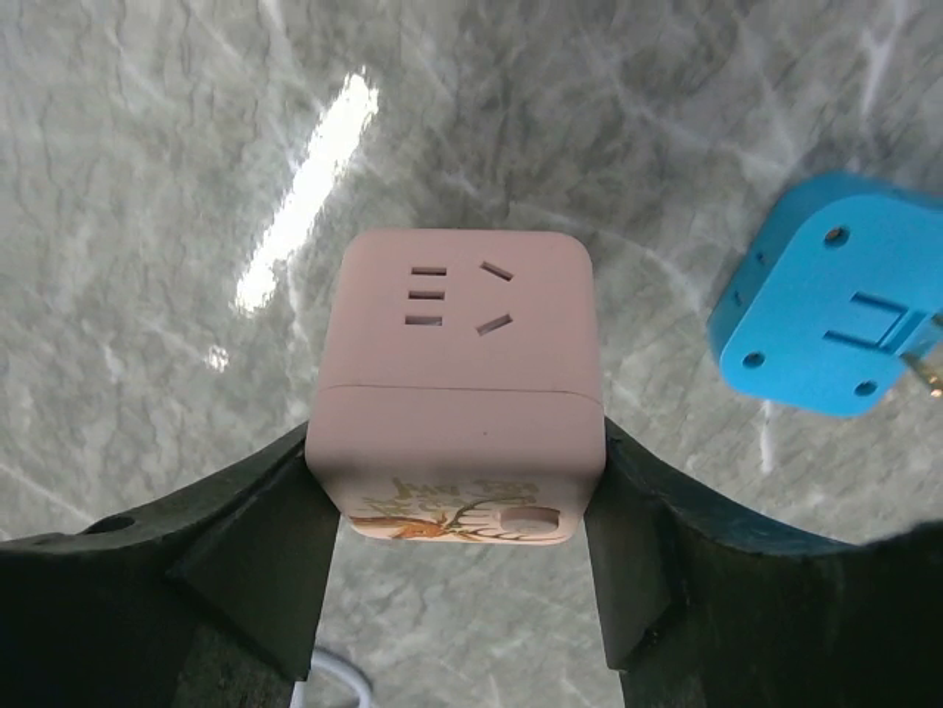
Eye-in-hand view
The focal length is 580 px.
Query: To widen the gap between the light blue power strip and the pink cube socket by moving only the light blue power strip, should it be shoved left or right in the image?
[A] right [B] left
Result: A
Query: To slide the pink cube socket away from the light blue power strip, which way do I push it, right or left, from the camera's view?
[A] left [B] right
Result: A
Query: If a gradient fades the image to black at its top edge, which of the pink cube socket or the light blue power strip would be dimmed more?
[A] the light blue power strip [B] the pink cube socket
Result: A
